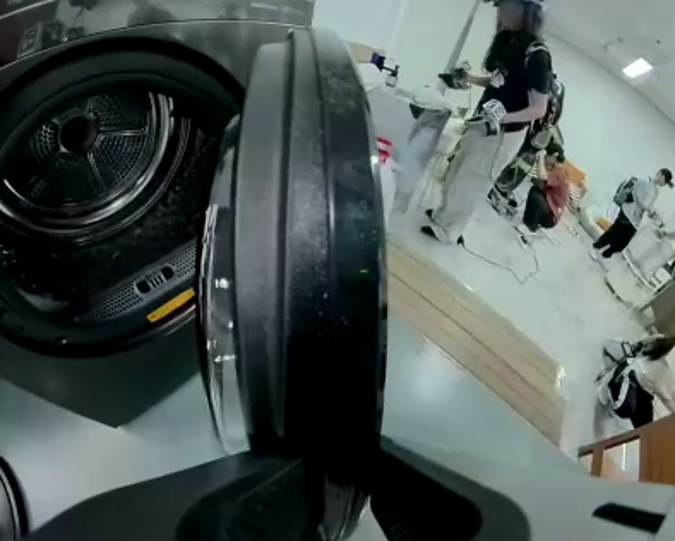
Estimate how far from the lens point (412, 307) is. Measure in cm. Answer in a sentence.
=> The distance between the camera and point (412, 307) comes out to 106.8 cm.
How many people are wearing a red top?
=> Just one
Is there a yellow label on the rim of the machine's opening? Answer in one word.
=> Yes
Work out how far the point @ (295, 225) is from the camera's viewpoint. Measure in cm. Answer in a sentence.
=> The point @ (295, 225) appears at a camera distance of 7.4 cm.
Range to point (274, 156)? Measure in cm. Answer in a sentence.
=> Point (274, 156) is at a depth of 7.8 cm.
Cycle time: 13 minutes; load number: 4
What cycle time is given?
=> 13 minutes
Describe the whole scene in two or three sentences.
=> A front-loading laundry machine stands open on the left, with its thick, dark round door swung out toward the middle of the view. Behind it is a bright room with white walls and a pale floor, where several people are standing, crouching or bending. Two dark gripper fingers reach in from the bottom edge.
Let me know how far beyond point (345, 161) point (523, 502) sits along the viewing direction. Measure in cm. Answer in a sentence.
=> The extra depth of point (523, 502) over point (345, 161) is 41.0 cm.
